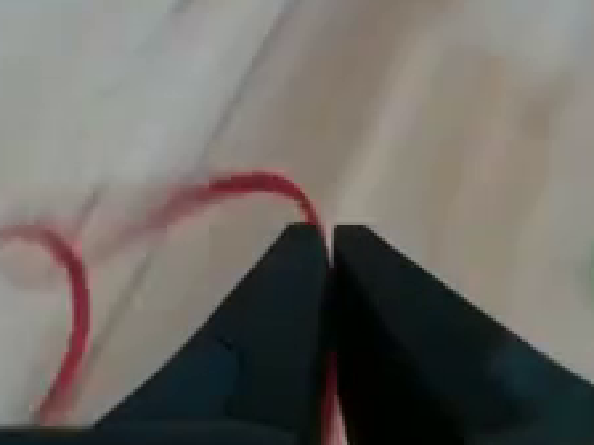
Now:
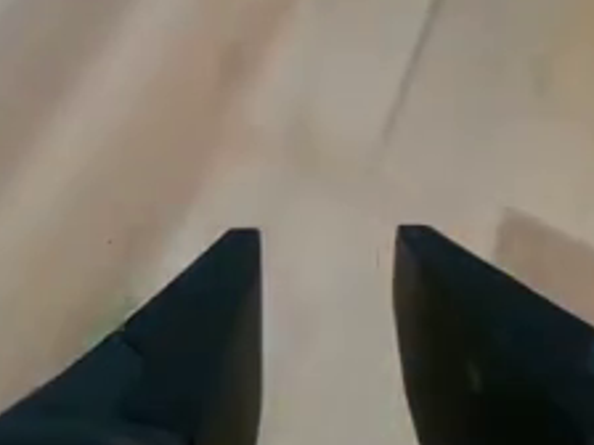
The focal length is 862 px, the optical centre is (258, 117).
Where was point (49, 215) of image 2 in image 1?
out of view
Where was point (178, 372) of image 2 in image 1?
on the gripper
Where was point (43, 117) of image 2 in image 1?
out of view
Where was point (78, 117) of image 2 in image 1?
out of view
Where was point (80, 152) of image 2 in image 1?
out of view
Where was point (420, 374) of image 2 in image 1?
on the gripper
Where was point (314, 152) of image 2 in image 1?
out of view
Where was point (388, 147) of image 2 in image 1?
out of view
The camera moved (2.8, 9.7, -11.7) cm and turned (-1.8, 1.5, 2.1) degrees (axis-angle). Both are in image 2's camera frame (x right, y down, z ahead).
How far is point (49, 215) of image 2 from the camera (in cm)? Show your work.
In image 1: out of view, so can't triangulate
Depth by eye ≈ 23.7 cm
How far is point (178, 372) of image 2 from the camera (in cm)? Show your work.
In image 1: it moves with the camera, so can't triangulate
Depth by eye ≈ 6.8 cm
